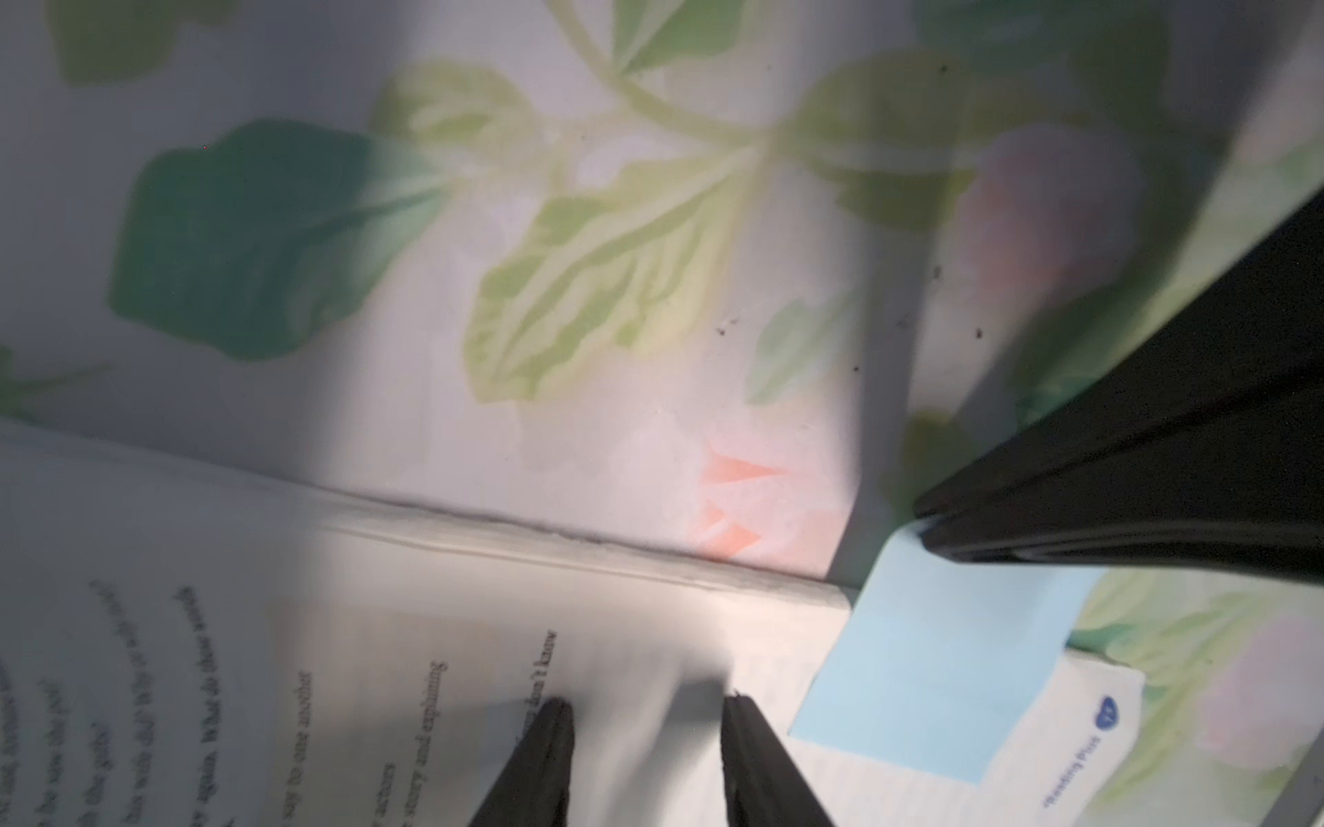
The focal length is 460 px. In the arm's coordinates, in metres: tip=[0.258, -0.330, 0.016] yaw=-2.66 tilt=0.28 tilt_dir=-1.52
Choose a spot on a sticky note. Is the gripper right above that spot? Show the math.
Sticky note: pixel (940, 664)
Where the gripper would land: (654, 684)
Offset right in the picture ~ 0.064 m
Offset up in the picture ~ -0.002 m
Picture right, in the arm's axes = (cos(yaw), sin(yaw)) = (cos(-2.66), sin(-2.66)) = (-0.886, -0.463)
Picture up, in the arm's axes = (-sin(yaw), cos(yaw)) = (0.463, -0.886)
Move = offset right * picture right + offset up * picture up = 0.064 * (-0.886, -0.463) + (-0.002) * (0.463, -0.886) = (-0.058, -0.028) m
Target = tip + move = (0.258, -0.330) + (-0.058, -0.028) = (0.200, -0.358) m
Distance to move = sqrt((-0.058)**2 + (-0.028)**2) = 0.064 m
Lined up (within 0.02 m)? 0.064 >= 0.02, so no
